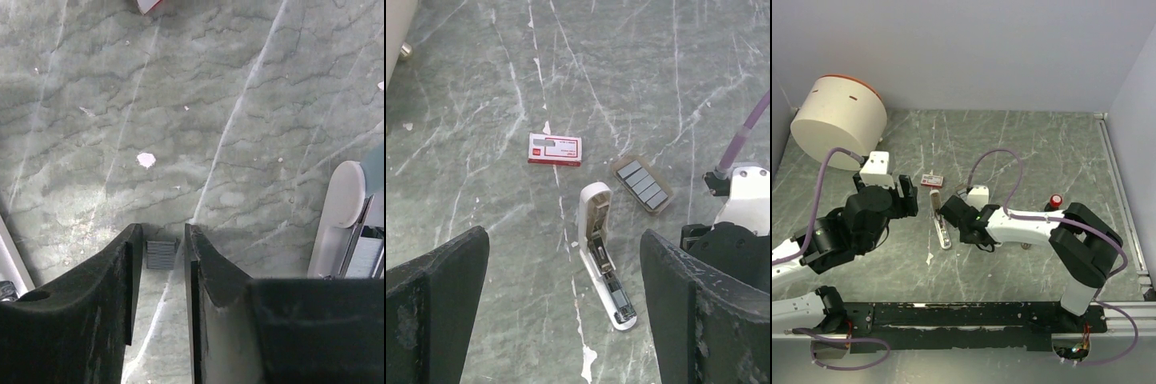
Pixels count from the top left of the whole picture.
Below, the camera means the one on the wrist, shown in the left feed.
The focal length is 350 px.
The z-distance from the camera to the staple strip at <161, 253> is 0.15 m.
